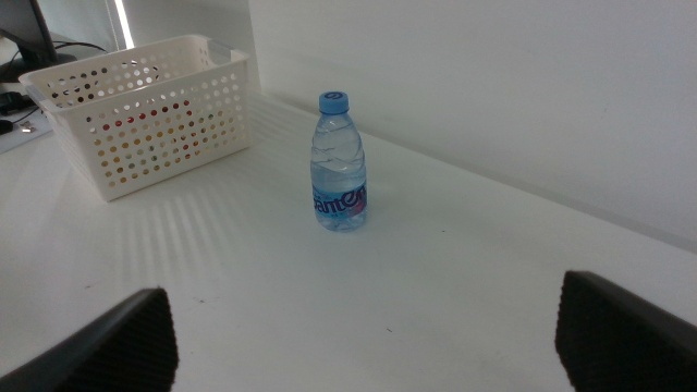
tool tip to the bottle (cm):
43
